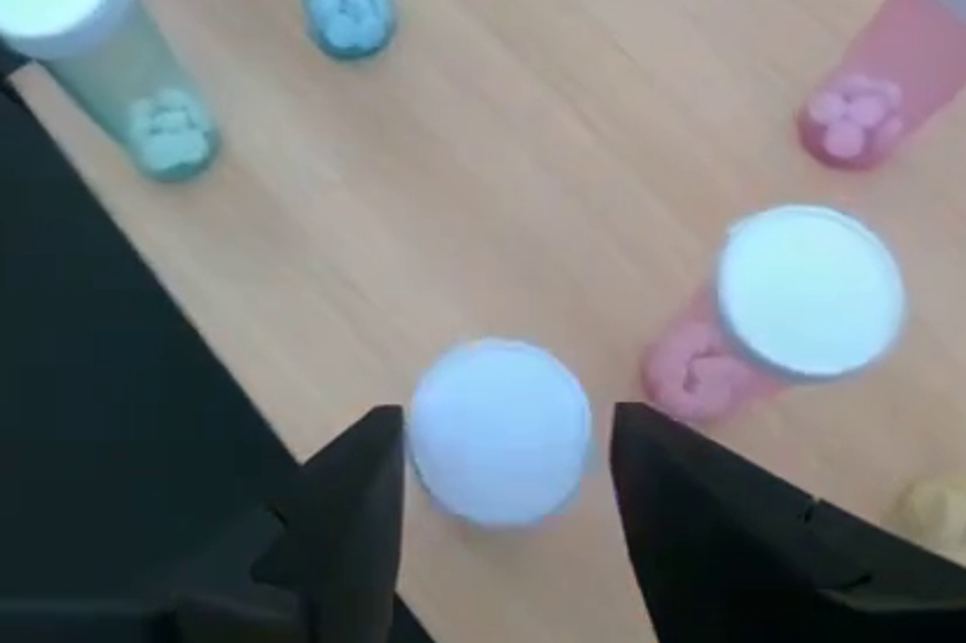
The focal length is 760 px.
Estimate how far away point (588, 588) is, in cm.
15.5
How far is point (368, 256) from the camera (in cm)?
17.8
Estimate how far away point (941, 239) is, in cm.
17.3
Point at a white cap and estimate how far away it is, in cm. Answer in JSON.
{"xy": [501, 408], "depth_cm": 10.4}
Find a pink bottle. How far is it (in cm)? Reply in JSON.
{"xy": [791, 321], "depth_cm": 10.7}
